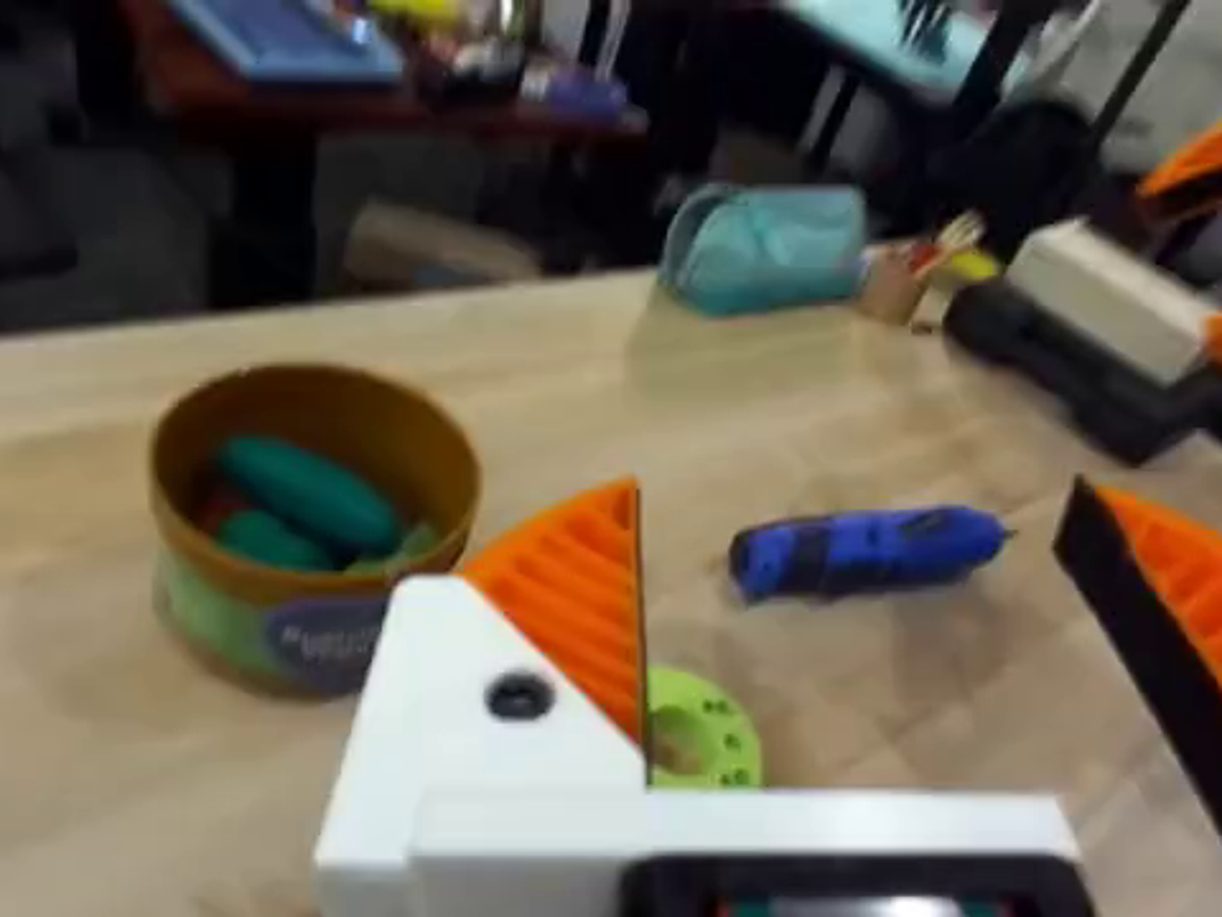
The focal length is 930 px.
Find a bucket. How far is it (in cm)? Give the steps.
Pixel: (311, 520)
Opposite edges: (315, 365), (315, 691)
Size in pixels = 691 - 365 = 326 px
True size ~ 15.3 cm
Depth = focal length * true size / size in pixels = 930 * 15.3 / 326 = 43.6 cm
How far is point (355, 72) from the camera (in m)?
1.167
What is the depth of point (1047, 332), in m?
0.868
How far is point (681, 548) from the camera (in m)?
0.566
